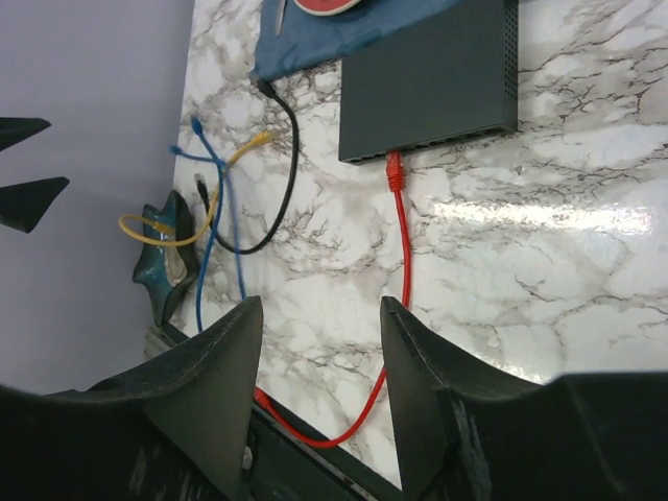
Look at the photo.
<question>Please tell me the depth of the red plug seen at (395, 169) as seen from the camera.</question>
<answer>The distance between the lens and the red plug seen at (395, 169) is 348mm.</answer>
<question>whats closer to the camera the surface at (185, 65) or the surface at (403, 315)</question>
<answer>Comparing how far the surface at (185, 65) and the surface at (403, 315) are from the camera, the nearer is the surface at (403, 315).</answer>
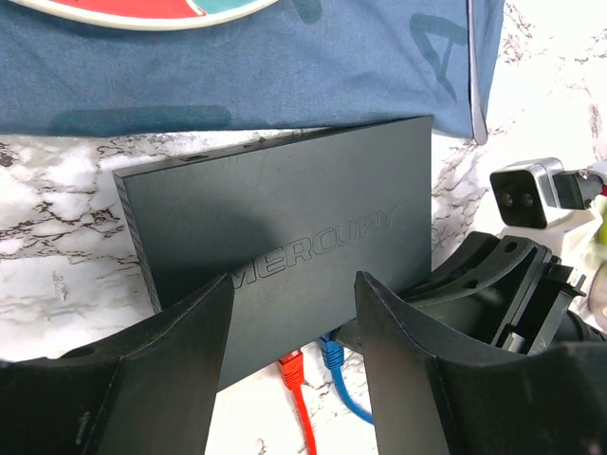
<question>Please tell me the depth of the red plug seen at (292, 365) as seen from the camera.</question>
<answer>The distance between the lens and the red plug seen at (292, 365) is 196mm.</answer>
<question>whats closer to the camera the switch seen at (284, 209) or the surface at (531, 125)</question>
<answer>Comparing how far the switch seen at (284, 209) and the surface at (531, 125) are from the camera, the nearer is the switch seen at (284, 209).</answer>
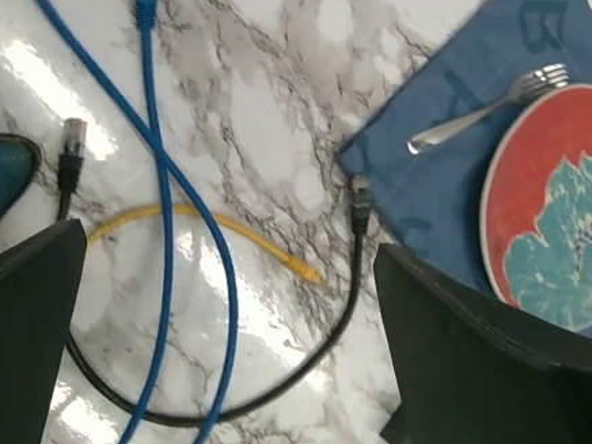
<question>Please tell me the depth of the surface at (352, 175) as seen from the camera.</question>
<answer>The distance between the lens and the surface at (352, 175) is 392mm.</answer>
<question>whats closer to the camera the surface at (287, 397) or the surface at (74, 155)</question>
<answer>Comparing how far the surface at (287, 397) and the surface at (74, 155) are from the camera, the nearer is the surface at (74, 155).</answer>
